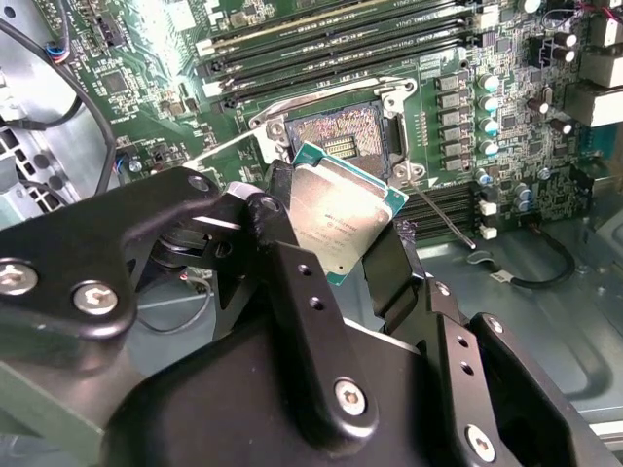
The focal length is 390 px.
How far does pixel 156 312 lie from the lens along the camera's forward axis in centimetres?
30.6

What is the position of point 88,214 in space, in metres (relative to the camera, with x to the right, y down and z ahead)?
(-0.045, -0.003, 0.077)

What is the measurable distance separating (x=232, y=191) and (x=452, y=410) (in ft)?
0.28

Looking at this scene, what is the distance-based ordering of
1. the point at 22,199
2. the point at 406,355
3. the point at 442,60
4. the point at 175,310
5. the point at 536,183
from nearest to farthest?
the point at 406,355
the point at 22,199
the point at 442,60
the point at 536,183
the point at 175,310

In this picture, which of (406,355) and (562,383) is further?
(562,383)

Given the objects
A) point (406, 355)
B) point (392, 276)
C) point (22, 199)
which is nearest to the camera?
point (406, 355)

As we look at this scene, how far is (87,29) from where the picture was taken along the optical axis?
8.35 inches

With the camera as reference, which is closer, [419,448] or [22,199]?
[419,448]

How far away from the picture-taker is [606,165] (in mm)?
237

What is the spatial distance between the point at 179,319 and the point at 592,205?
30.5 centimetres

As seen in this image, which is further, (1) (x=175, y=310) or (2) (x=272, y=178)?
(1) (x=175, y=310)

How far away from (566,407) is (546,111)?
0.677 feet

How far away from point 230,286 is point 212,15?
166 millimetres

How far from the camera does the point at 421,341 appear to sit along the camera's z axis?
10.0 centimetres

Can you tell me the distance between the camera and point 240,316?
10.0cm

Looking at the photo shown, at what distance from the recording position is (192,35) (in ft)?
0.70

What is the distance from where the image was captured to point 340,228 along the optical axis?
0.505 ft

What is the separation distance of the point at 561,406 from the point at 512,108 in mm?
199

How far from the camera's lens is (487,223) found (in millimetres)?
259

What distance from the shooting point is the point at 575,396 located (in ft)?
0.59

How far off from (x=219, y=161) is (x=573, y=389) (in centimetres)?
23.5

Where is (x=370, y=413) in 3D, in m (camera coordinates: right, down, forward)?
(0.010, 0.030, 0.063)

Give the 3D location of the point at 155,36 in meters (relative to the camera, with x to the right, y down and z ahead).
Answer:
(-0.087, -0.109, 0.214)
